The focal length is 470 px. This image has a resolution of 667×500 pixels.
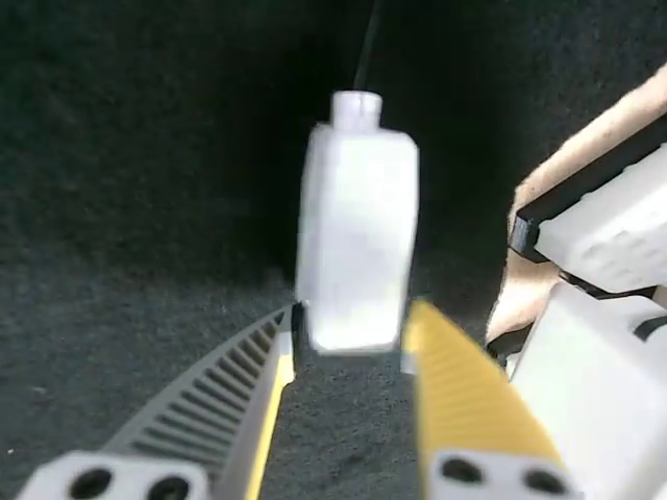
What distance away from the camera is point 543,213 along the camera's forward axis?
151 millimetres

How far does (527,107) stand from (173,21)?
0.310 ft

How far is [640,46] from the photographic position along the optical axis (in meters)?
0.133

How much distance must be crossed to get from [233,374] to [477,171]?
0.295 ft

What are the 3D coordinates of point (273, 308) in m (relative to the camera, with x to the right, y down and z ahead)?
(-0.015, 0.020, 0.144)

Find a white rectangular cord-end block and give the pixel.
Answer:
[357, 207]

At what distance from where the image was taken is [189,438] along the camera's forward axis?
81 mm

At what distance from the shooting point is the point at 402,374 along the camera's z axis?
0.556 feet

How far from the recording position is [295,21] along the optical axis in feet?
0.360

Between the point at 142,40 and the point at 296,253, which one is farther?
the point at 296,253

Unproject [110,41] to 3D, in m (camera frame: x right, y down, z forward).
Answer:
(-0.046, -0.044, 0.103)

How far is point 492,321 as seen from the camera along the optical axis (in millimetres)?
169

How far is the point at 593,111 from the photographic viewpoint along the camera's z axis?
139 millimetres

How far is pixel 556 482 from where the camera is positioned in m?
0.070

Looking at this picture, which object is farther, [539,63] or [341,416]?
[341,416]

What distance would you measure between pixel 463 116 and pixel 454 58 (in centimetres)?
1.6

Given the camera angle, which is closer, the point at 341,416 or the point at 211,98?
the point at 211,98

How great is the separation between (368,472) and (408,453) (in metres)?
0.017
